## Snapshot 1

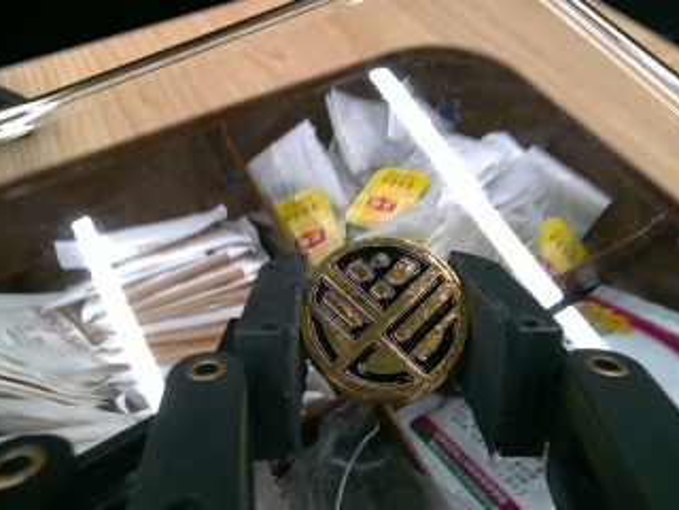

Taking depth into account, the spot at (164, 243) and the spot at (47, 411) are 0.073m apart.
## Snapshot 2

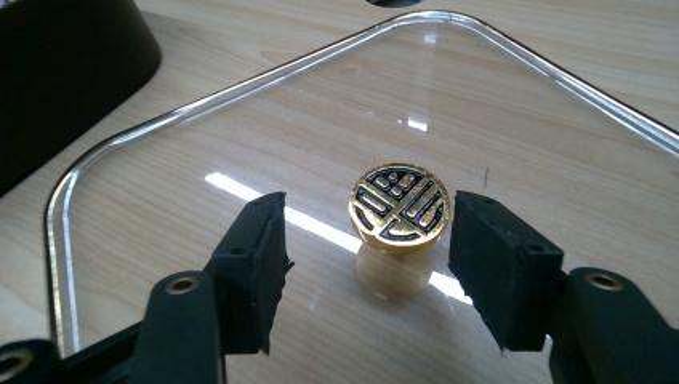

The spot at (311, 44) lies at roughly 0.221m from the camera.
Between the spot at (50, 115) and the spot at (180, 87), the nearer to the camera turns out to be the spot at (50, 115).
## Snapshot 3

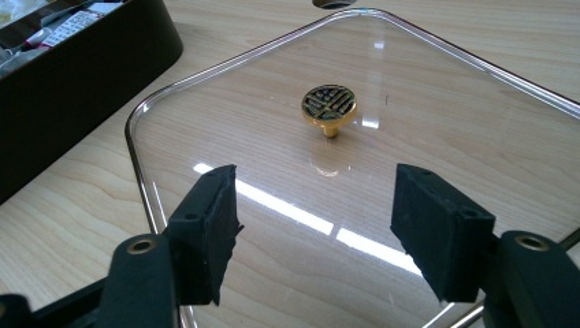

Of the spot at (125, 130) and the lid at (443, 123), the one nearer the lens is the lid at (443, 123).
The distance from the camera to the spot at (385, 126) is 0.198m.
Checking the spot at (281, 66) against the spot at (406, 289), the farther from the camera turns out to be the spot at (281, 66).
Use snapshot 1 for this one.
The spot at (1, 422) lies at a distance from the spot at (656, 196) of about 0.229m.
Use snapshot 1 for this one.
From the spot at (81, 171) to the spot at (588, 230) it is 0.207m.
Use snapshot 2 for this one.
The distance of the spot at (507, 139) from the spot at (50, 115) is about 0.225m.
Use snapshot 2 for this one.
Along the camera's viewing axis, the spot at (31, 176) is 0.178m out.
